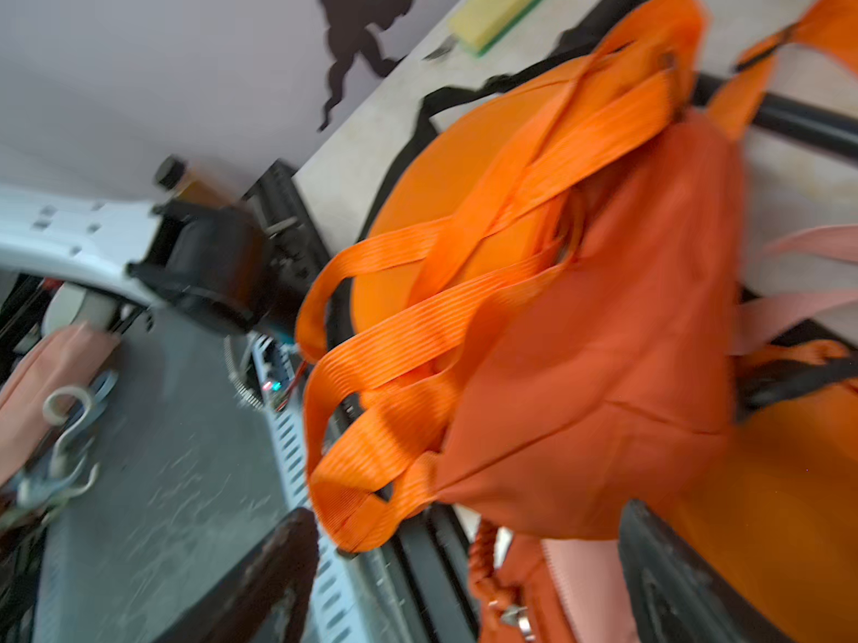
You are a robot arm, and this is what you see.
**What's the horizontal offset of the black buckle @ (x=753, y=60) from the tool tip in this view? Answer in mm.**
Right 185 mm.

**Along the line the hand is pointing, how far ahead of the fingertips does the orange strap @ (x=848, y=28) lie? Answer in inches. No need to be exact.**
9 in.

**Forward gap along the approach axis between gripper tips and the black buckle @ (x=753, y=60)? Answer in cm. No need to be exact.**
22 cm.

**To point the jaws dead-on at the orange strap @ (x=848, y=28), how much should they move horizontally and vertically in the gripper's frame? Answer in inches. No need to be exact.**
Right 10 in, up 5 in.

